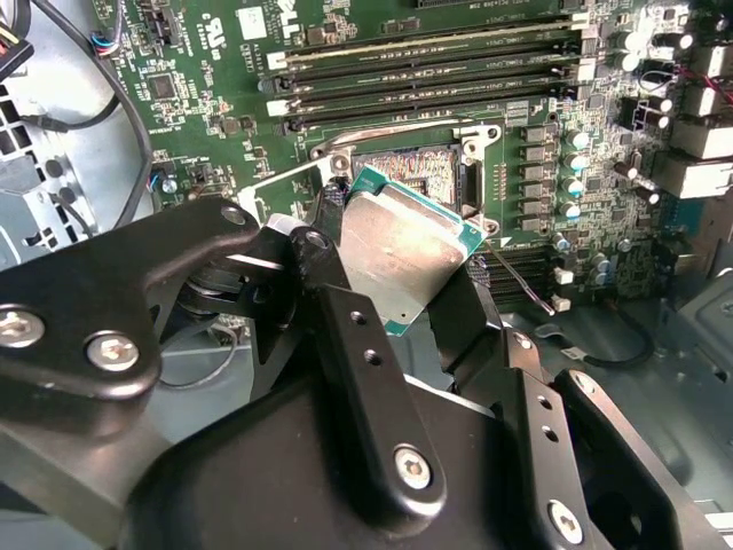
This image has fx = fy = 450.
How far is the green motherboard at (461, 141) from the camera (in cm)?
24.4
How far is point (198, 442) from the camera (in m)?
0.06
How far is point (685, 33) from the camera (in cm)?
21.5
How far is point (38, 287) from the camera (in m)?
0.07
